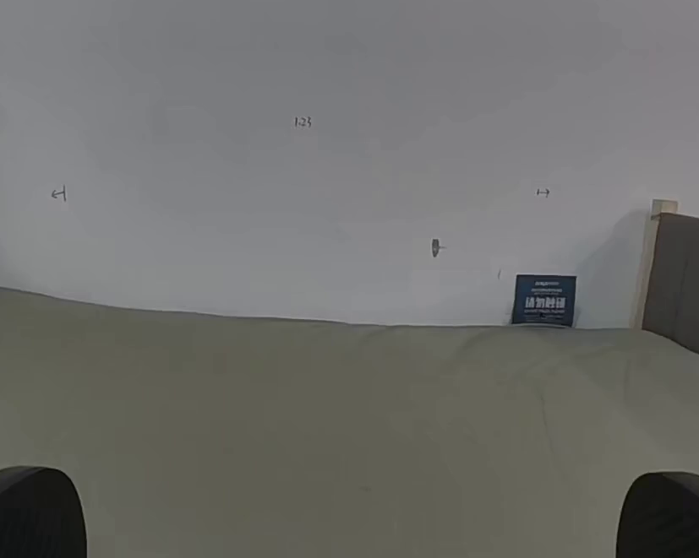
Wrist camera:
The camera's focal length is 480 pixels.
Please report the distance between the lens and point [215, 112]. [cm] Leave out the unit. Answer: 105.5
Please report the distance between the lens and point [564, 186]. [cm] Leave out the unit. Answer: 112.4
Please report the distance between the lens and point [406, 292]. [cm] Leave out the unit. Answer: 117.2
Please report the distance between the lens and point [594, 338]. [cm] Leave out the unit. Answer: 103.2
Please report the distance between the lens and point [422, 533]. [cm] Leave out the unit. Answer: 44.4
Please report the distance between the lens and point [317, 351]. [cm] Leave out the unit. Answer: 92.3
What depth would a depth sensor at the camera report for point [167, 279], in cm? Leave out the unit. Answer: 114.1
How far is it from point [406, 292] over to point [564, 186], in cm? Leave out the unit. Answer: 48.7
